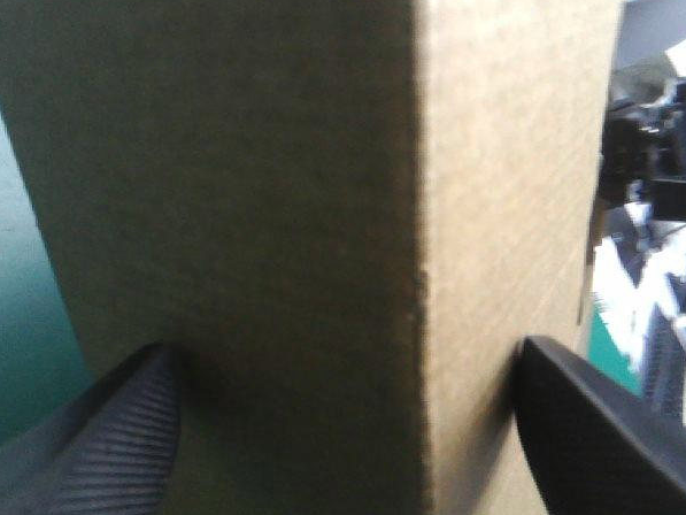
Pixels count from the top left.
- What's the distance to the box at <325, 214> from the camera position?
- approx. 8.2 centimetres
- Let me know the depth of the spot at pixel <341, 150>.
- approx. 7.6 centimetres
- Say which is nearer to the lens: the spot at pixel <629, 436> or the spot at pixel <6, 246>.
- the spot at pixel <629, 436>
- Please tell me the depth of the spot at pixel <428, 54> as seen from the camera.
- approx. 6.6 centimetres
- How far is the spot at pixel <617, 416> from me, looking through this camera?
- approx. 8.6 centimetres
